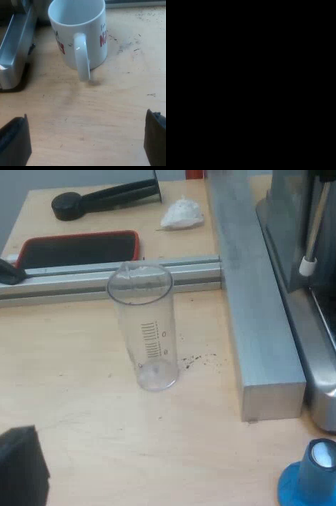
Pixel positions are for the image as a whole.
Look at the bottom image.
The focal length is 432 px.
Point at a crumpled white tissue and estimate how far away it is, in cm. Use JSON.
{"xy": [181, 214], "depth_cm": 58.7}
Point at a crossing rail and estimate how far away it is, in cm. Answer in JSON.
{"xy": [72, 281], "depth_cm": 48.6}
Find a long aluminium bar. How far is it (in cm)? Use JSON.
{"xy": [251, 291], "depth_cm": 42.3}
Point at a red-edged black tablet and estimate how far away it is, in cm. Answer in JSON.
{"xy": [76, 248], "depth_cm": 55.3}
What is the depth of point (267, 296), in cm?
41.7
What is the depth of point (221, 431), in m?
0.38
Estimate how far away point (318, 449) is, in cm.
28.5
